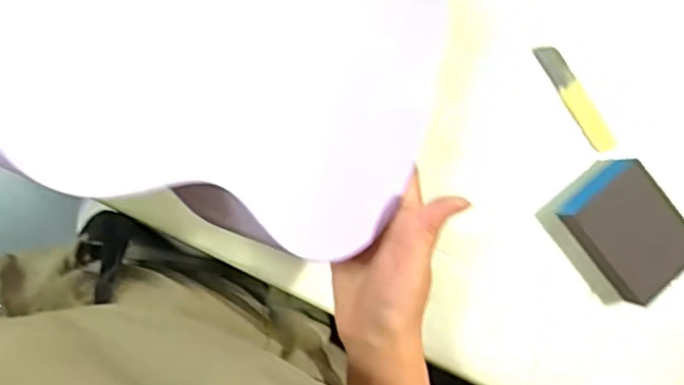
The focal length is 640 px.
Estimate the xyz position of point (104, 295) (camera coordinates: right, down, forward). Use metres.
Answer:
(-0.148, 0.064, 0.383)

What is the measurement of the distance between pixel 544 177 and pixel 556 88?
0.069 meters

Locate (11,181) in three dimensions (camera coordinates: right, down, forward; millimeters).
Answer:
(-598, -21, 1110)

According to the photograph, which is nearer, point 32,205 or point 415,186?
point 415,186

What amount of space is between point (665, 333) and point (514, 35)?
26.3cm

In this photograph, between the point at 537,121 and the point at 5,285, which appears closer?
the point at 5,285

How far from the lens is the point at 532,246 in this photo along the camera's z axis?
0.528m

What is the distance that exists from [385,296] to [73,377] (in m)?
0.204

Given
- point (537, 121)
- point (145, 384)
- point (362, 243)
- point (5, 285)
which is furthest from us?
point (537, 121)

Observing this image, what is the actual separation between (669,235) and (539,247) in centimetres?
9.7

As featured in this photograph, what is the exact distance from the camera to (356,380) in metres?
0.395

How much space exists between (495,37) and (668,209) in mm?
192

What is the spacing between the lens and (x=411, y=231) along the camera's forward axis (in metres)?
0.380

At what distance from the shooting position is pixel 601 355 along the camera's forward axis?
535 mm

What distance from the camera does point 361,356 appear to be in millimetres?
389

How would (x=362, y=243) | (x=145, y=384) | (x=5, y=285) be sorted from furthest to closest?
1. (x=5, y=285)
2. (x=362, y=243)
3. (x=145, y=384)

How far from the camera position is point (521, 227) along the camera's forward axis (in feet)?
1.725

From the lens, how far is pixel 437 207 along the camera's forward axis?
1.252 feet

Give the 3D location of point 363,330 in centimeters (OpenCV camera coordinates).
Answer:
(1.3, 8.5, 38.9)

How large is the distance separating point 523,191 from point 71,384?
39.5cm

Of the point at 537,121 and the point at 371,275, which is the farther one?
the point at 537,121

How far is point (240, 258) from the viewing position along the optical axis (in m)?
0.476

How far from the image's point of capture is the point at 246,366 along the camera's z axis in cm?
28.1
